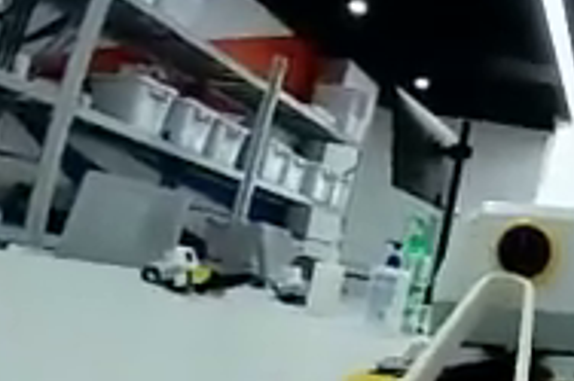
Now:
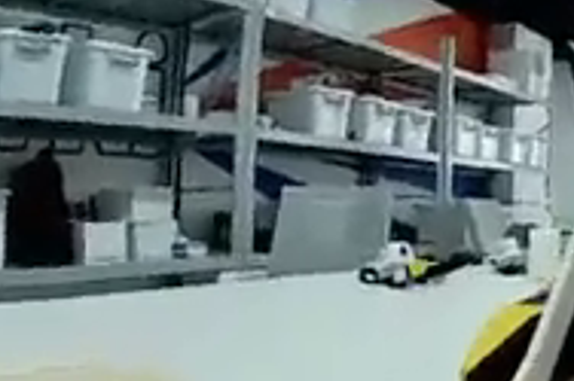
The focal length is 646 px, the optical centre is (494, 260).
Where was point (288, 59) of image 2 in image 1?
[124, 43]
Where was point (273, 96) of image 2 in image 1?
[100, 76]
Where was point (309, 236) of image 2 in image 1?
[102, 225]
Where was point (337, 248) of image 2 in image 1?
[126, 244]
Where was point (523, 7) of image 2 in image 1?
[361, 46]
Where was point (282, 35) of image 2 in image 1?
[125, 16]
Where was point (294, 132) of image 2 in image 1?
[111, 118]
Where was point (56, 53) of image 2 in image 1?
out of view
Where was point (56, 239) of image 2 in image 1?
out of view
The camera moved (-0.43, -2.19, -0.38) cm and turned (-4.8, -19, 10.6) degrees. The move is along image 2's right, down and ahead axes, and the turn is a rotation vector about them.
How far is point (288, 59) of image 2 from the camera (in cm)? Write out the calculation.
Match in image 1: (124, 43)
Lens distortion: too large to triangulate
Depth ≈ 323.2 cm
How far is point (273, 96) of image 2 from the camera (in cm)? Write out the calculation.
Match in image 1: (100, 76)
Lens distortion: too large to triangulate
Depth ≈ 302.8 cm
